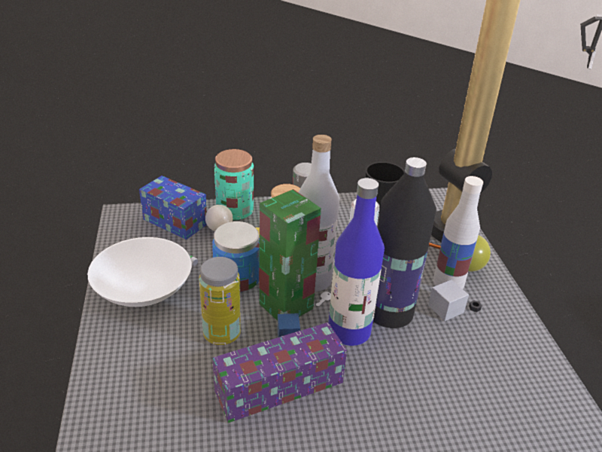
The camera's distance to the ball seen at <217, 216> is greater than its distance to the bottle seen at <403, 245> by 10.9 in.
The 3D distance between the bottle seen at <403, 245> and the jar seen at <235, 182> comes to 17.0 in.
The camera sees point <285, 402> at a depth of 36.2 in.
